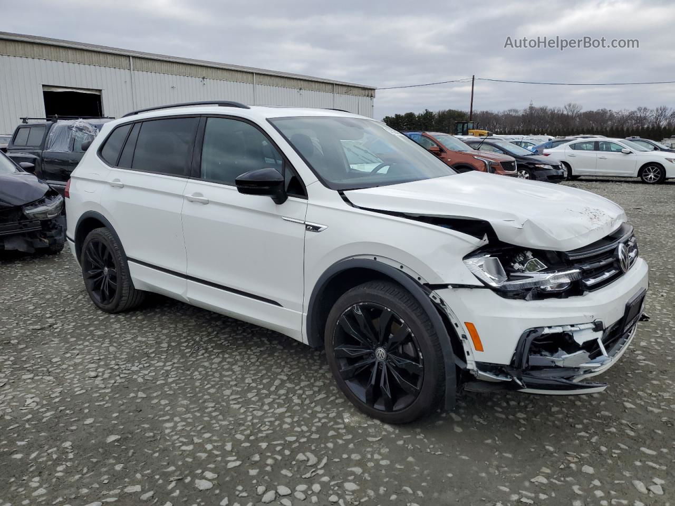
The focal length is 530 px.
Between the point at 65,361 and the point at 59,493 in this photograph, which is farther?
the point at 65,361

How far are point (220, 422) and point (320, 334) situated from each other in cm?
76

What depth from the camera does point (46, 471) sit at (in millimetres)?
2580

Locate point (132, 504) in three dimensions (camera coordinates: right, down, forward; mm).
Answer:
(-903, 1110, 2346)

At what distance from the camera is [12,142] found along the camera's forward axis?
11570 millimetres

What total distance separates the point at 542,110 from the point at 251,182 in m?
78.5

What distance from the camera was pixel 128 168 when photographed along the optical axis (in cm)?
442

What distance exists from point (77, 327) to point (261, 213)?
7.39 ft

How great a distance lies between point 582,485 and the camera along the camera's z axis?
2.43m

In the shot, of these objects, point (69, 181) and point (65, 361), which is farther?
point (69, 181)

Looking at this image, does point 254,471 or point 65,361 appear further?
point 65,361

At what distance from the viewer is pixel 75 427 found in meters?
2.95

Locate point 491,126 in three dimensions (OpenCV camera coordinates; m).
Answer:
(20.88, -17.17, 72.00)

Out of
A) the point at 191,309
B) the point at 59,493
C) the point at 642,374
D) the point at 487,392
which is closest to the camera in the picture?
the point at 59,493

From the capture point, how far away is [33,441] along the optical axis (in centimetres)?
283

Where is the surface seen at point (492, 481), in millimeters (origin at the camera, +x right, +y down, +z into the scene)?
(720, 1059, 2465)

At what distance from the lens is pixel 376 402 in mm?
2947

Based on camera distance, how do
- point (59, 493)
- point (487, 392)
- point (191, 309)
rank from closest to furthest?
point (59, 493) < point (487, 392) < point (191, 309)

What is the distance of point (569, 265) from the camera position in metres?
2.60

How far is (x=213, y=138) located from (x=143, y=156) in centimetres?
89

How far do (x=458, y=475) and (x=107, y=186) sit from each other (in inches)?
141

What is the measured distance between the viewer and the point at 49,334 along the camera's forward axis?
4.32m

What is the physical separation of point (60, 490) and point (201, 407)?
0.88 meters
